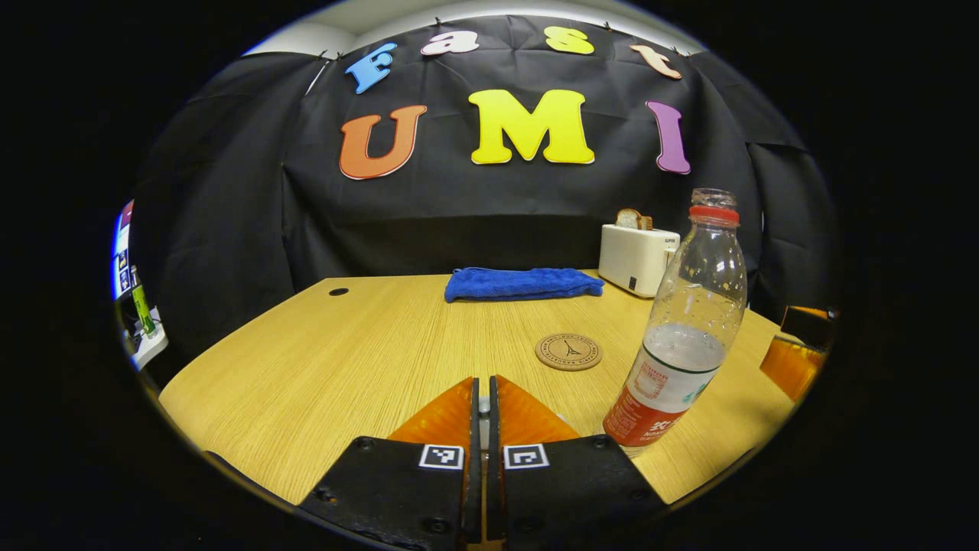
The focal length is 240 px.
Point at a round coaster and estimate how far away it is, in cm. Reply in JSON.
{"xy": [569, 350], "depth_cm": 29.6}
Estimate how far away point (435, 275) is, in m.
0.69
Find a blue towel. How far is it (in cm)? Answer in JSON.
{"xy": [477, 284], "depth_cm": 52.1}
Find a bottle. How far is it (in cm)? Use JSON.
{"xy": [681, 381], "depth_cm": 8.8}
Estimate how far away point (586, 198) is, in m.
0.59
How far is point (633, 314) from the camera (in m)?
0.39
